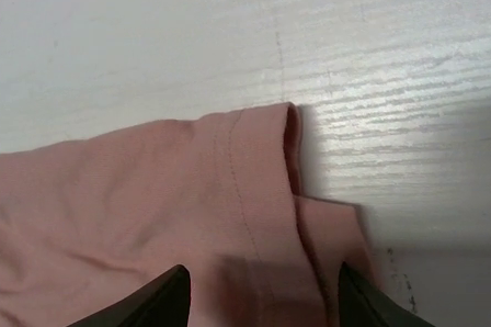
### Is the pink cloth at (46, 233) beyond where the jaws end up after a 7.4 cm advance along their pointing direction? Format: JSON
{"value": false}

### Is the tool tip left of the pink cloth? Format: JSON
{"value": false}

